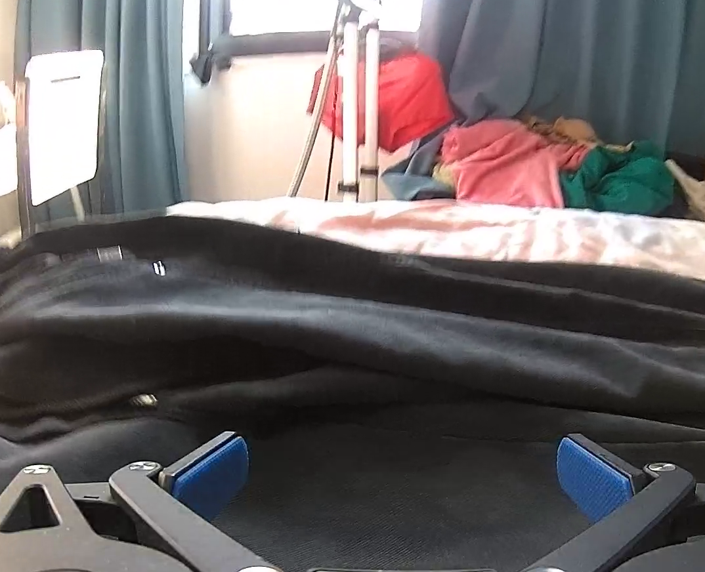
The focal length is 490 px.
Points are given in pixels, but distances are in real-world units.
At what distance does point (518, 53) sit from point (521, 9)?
0.158m

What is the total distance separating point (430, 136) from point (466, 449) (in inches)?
52.52

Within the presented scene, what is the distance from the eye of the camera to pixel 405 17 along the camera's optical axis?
149.4 cm

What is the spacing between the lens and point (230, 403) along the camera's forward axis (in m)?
0.249

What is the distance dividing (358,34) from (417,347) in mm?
1086

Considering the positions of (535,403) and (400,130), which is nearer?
(535,403)

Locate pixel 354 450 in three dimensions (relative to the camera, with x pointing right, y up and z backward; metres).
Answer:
(0.000, -0.085, -0.248)

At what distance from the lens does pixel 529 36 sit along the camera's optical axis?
1.398 metres

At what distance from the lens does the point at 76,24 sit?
4.699 feet

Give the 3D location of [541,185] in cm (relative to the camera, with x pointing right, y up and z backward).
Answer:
(49.2, 27.2, -122.4)

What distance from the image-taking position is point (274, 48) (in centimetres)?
155.6

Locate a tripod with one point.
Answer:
(357, 94)

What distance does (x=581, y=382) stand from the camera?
270 millimetres

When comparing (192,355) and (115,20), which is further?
(115,20)

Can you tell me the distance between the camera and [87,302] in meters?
0.311

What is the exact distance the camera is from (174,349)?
0.278 meters

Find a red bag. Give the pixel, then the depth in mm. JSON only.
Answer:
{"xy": [413, 100], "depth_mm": 1245}

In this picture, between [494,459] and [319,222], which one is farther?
[319,222]

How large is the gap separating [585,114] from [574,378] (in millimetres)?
1542
